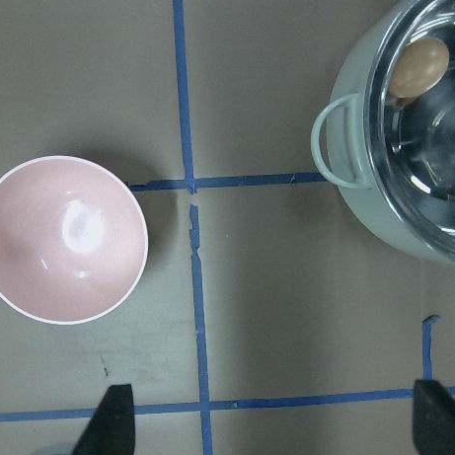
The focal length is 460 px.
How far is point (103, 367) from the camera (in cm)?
48.3
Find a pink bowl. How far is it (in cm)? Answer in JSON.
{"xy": [61, 239], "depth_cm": 45.8}
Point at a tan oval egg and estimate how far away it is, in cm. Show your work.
Pixel: (423, 60)
Endpoints: (406, 97), (435, 38)
Span in pixels = sqrt((435 - 406)^2 + (97 - 38)^2) = 66 px
Physical span: about 5.4 cm
Distance from the camera = focal length * physical span / span in pixels = 460 * 5.4 / 66 = 37.6 cm
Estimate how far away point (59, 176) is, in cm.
42.6
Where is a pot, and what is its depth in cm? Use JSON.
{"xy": [441, 172], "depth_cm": 42.9}
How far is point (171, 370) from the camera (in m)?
0.48
